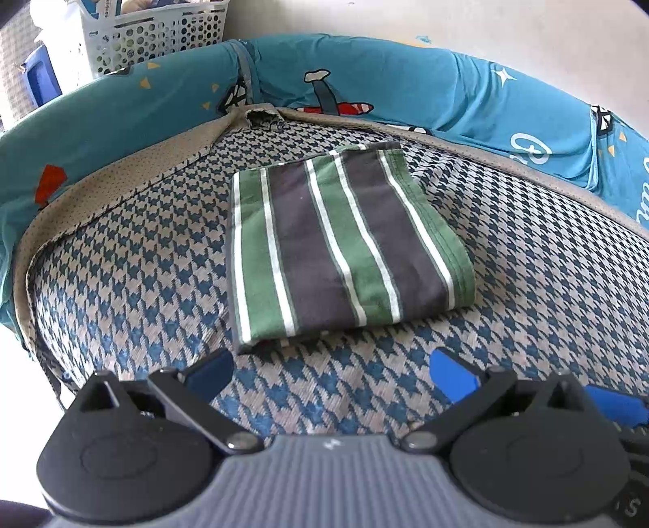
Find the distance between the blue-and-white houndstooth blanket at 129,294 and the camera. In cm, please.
~22.5 cm
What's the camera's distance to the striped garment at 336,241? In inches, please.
~10.7 in
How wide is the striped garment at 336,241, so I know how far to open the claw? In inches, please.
~8.0 in
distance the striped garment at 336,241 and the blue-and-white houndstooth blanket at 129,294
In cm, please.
~19.4 cm
